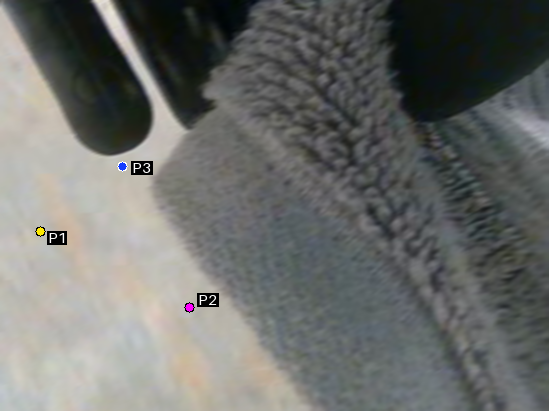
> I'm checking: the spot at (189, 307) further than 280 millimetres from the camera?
yes
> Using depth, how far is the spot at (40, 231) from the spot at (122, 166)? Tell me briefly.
About 92 millimetres apart.
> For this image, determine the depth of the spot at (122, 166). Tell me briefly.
594 millimetres from the camera.
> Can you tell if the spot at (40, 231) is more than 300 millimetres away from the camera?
yes
